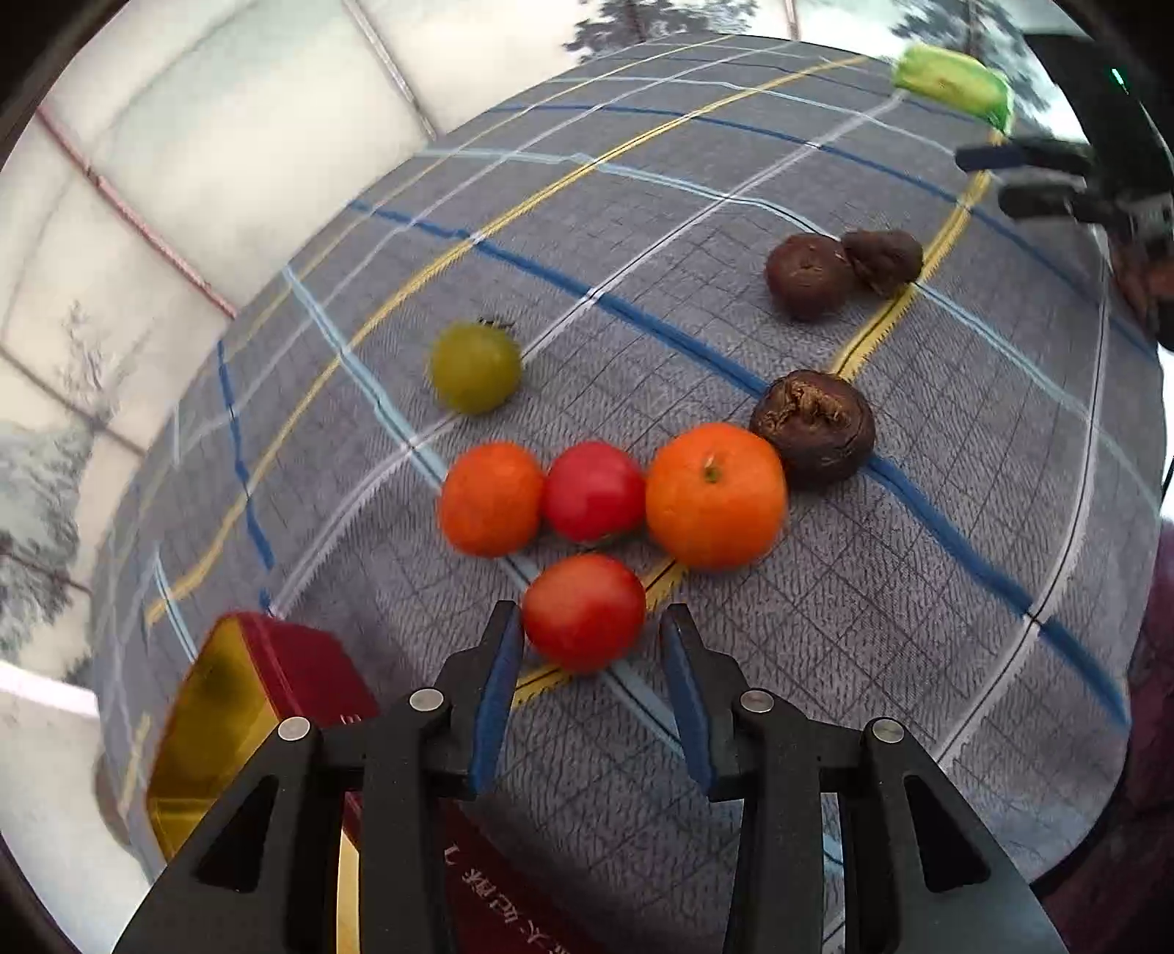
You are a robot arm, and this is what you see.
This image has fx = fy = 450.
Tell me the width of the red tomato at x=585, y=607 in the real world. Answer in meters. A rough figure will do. 0.03
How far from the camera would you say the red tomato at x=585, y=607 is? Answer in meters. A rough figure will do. 0.11
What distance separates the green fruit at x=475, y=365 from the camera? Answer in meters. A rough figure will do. 0.16
